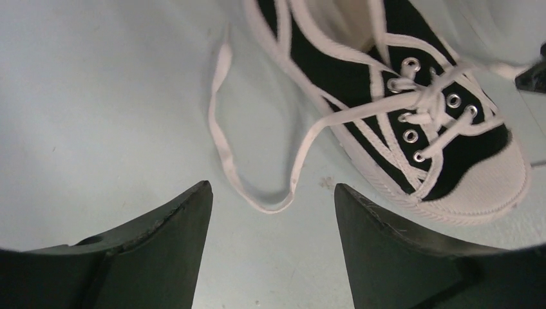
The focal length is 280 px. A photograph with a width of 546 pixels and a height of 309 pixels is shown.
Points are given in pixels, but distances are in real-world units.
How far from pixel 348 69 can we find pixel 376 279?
109 millimetres

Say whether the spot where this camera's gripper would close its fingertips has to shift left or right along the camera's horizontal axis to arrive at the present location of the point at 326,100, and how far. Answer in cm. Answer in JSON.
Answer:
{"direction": "right", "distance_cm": 3.6}

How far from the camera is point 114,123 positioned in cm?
22.1

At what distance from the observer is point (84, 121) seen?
0.725 ft

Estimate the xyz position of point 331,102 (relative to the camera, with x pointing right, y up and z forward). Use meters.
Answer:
(0.036, 0.034, 0.178)

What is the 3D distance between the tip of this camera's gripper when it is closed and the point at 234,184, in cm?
8.3

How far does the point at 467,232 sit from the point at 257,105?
206mm

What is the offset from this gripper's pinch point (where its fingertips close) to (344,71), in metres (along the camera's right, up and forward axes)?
(0.041, 0.064, 0.005)

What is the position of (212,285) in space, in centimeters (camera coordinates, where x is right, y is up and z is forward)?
(-5.3, -11.1, 23.5)

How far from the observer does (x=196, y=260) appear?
12.1 centimetres

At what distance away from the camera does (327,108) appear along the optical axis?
0.185 metres

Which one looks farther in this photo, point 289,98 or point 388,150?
point 289,98

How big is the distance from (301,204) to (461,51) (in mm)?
177

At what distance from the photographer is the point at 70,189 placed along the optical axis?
0.743 feet

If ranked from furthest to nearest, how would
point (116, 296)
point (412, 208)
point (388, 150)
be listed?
point (412, 208)
point (388, 150)
point (116, 296)

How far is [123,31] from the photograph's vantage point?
0.214m

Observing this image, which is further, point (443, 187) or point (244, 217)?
point (244, 217)

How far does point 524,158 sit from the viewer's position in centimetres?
19.0

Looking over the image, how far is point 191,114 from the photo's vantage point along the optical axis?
22.1 cm

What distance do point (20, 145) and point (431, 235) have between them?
292mm

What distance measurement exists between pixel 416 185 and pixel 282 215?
104 millimetres

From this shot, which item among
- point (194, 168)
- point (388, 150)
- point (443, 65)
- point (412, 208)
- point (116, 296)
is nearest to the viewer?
point (116, 296)

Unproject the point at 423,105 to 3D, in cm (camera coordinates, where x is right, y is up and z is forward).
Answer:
(8.4, 2.8, 15.6)

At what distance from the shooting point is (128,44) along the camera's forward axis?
0.215m

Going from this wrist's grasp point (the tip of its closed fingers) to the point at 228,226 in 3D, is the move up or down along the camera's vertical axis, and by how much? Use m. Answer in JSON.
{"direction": "down", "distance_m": 0.042}

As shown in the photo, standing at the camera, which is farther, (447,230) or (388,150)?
(447,230)

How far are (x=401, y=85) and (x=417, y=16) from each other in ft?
0.147
